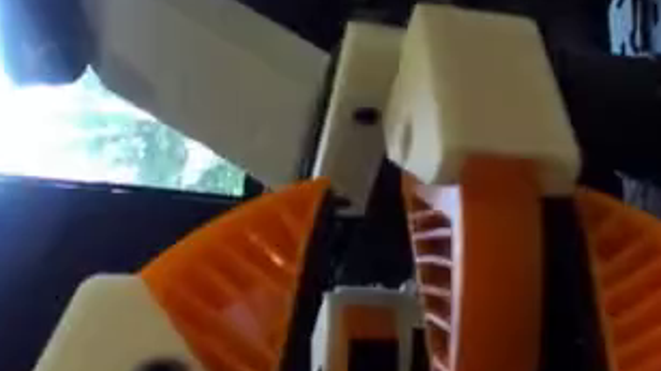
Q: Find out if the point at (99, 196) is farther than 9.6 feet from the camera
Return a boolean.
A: false
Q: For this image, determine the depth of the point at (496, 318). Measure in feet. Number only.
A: 0.4
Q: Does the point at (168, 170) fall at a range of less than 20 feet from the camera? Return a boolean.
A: true
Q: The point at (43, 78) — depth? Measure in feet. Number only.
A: 1.0
